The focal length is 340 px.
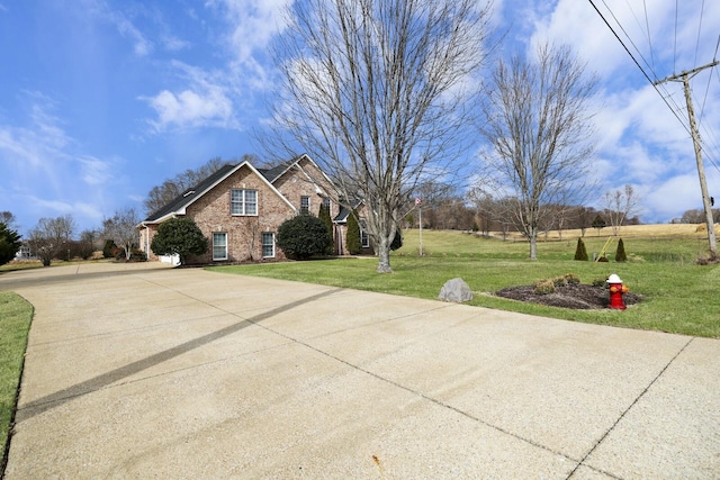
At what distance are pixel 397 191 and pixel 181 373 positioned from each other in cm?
963

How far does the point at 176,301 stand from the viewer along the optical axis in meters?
7.08

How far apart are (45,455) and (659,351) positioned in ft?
17.1

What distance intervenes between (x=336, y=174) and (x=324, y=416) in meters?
10.2

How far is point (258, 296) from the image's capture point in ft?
24.6

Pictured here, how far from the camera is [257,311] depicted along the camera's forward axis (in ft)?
19.2

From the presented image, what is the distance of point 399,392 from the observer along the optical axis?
8.83 ft

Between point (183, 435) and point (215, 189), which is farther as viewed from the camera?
point (215, 189)

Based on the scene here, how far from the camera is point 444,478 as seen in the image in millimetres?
1707

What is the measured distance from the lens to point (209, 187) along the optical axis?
64.3 feet

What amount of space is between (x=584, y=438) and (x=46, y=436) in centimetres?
336

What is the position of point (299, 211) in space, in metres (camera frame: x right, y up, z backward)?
(-4.20, 1.96, -23.55)

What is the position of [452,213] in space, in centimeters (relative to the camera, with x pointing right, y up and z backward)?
(1684, 490, -6122)

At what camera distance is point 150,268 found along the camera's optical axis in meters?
18.1

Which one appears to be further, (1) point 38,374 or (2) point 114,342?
(2) point 114,342

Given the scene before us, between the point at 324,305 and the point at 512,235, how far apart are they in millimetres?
60356

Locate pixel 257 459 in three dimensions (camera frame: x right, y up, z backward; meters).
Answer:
(-0.58, -1.23, -1.90)

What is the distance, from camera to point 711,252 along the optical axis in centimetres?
1406

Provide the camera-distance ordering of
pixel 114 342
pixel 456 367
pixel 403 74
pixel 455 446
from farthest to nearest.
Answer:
pixel 403 74
pixel 114 342
pixel 456 367
pixel 455 446

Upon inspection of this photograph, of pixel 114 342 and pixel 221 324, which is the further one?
pixel 221 324

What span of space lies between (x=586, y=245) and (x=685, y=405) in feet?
127

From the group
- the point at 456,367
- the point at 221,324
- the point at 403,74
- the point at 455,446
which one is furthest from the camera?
the point at 403,74

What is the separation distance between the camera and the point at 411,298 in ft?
22.8
